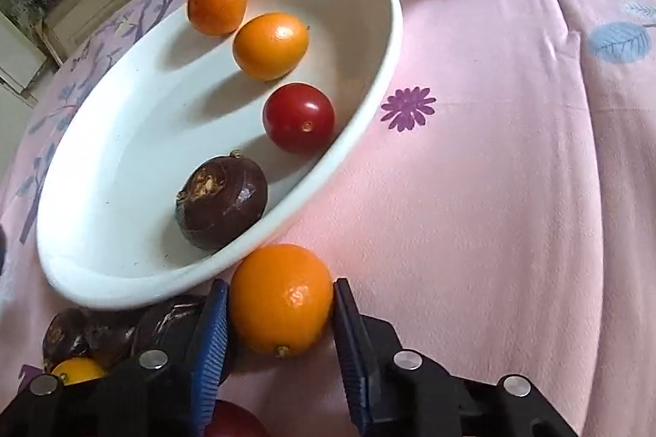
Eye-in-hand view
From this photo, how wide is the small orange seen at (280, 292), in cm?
Roughly 3.1 cm

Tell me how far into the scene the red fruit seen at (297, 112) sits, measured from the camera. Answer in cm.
Roughly 13.7 cm

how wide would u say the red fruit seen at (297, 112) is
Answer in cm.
Roughly 2.8 cm

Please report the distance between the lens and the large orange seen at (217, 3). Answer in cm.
Roughly 23.2 cm

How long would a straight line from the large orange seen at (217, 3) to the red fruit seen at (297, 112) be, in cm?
Roughly 14.9 cm

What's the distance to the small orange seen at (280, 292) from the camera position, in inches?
Roughly 4.1 in

